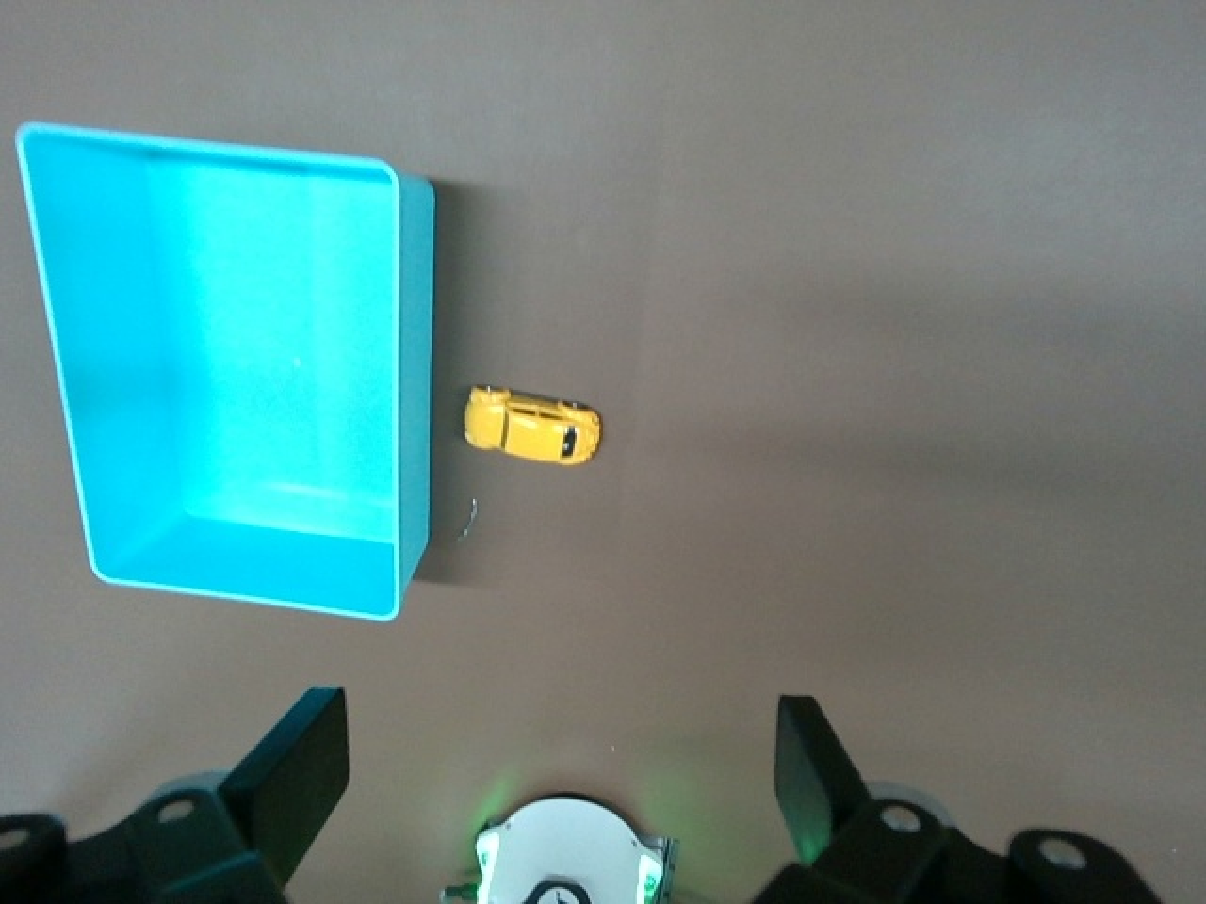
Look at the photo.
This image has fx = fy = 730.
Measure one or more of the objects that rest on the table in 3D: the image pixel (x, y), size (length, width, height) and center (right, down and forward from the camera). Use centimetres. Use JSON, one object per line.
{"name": "yellow toy car", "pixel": [534, 428], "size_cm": [10.2, 4.5, 3.5], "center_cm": [-5.4, -2.2, 56.9]}
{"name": "blue plastic bin", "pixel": [242, 336], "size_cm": [31.9, 23.5, 10.5], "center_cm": [-24.4, -5.1, 53.8]}

